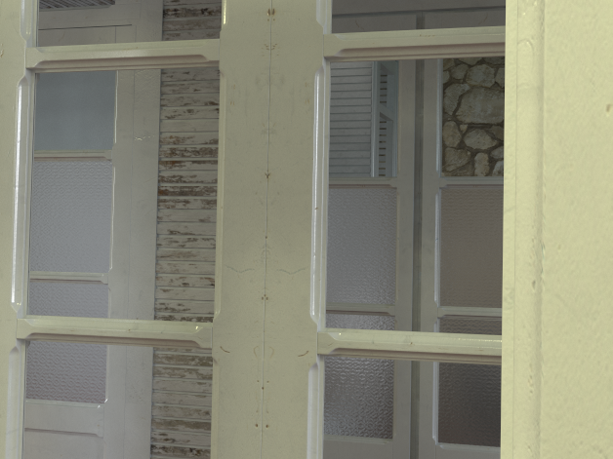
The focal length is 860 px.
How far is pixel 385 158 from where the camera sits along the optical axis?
9.18ft

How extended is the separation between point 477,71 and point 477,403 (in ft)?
3.45

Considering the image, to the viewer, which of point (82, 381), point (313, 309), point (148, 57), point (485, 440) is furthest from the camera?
point (82, 381)

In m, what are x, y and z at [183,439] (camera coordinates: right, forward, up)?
(-0.42, 2.99, -0.71)

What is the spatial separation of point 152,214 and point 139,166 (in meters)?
0.18

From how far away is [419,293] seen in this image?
2764 mm

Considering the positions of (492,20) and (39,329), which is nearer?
(39,329)

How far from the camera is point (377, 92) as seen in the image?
2812 mm

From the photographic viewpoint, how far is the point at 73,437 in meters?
3.14

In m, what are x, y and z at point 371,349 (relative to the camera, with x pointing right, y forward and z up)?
(0.09, 1.24, -0.17)

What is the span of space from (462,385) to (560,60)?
2465 millimetres

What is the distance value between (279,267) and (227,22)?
0.38m

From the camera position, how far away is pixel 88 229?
314 cm

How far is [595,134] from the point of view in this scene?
33 cm

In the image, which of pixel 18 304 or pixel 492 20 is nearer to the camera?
pixel 18 304

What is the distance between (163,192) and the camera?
120 inches

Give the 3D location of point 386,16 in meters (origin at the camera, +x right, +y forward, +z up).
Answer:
(0.26, 2.79, 0.70)

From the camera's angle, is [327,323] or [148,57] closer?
[148,57]

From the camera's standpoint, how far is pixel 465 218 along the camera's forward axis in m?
2.71

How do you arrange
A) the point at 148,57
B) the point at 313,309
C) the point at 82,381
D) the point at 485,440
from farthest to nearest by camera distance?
the point at 82,381 → the point at 485,440 → the point at 148,57 → the point at 313,309

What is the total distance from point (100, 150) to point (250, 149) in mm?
1944

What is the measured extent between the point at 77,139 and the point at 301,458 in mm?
2160

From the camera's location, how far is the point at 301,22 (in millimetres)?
1281
